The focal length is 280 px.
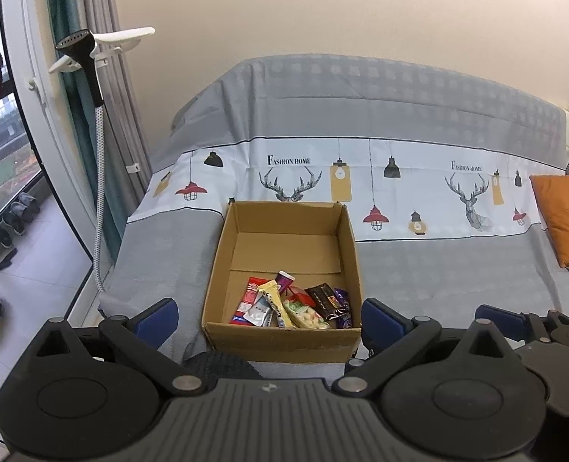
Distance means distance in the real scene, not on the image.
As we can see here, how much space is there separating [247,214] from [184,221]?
17.3 cm

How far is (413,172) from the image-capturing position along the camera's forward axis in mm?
813

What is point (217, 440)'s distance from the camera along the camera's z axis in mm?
42

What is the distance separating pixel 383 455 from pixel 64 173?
50.63 inches

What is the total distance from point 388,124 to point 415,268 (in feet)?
1.458

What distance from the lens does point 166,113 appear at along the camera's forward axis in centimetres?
101.1

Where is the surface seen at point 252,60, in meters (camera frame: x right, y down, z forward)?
(-0.096, -0.540, 0.773)

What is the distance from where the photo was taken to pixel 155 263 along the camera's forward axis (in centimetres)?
49.6

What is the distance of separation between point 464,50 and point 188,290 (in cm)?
116.9

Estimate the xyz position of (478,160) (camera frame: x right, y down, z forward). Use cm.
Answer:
(68.1, -24.6, 79.7)

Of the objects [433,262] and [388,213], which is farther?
[388,213]

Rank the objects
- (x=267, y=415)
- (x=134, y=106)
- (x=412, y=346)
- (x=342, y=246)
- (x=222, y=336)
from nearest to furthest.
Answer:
(x=267, y=415) < (x=412, y=346) < (x=222, y=336) < (x=342, y=246) < (x=134, y=106)

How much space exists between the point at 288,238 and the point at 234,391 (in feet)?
2.213

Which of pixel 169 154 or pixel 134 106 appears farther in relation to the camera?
pixel 134 106

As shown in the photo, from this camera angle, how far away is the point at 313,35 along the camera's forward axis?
786 millimetres

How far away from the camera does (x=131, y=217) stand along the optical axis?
1.983 feet

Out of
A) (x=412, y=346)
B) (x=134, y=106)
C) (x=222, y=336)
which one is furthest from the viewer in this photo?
(x=134, y=106)

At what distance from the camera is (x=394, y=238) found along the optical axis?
2.522 feet

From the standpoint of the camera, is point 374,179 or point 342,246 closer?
point 342,246

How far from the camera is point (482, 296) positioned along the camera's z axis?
1.966 feet

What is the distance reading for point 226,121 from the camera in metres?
0.824

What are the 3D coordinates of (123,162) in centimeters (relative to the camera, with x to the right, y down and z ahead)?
(-57.4, -24.7, 87.2)

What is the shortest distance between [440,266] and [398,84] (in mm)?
569
